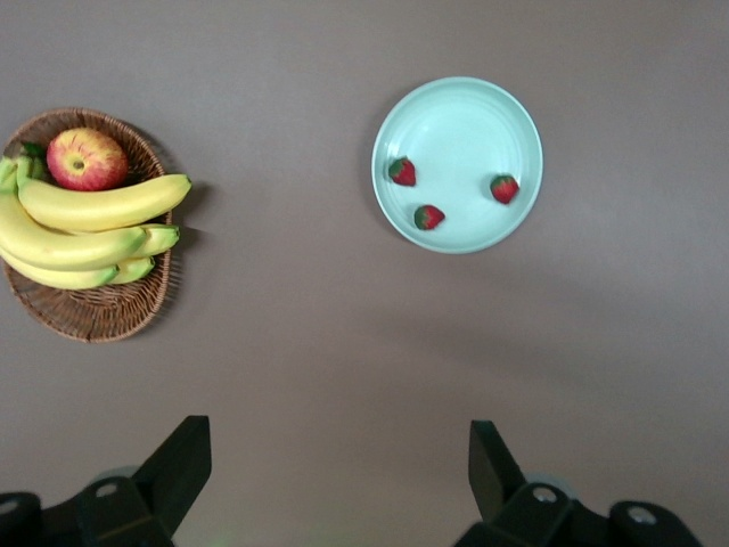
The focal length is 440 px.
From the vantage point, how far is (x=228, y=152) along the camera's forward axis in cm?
53.3

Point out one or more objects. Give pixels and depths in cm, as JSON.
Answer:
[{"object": "brown wicker basket", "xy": [103, 321], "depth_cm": 56.2}, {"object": "pale mint-green plate", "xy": [461, 120], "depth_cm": 52.2}]

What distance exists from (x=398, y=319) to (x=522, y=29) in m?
0.376

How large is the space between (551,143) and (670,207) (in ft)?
0.572

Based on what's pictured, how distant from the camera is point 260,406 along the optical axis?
607 millimetres

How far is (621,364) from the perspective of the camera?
0.593 m

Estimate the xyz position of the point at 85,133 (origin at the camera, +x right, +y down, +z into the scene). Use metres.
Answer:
(-0.302, -0.155, 0.468)

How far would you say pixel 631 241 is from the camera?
21.94 inches

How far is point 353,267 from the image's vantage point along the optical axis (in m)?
0.564

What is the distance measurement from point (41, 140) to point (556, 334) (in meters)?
0.671

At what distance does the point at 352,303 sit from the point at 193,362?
231 millimetres

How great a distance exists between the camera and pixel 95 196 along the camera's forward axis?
0.466 meters

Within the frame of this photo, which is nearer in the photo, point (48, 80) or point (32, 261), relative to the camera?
point (32, 261)

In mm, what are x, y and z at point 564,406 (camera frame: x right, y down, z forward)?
(271, 177, 606)

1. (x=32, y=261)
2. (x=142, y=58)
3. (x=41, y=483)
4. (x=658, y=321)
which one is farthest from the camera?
(x=41, y=483)

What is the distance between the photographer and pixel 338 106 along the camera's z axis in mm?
522

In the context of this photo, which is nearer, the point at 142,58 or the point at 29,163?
the point at 29,163

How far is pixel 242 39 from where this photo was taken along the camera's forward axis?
50.5cm
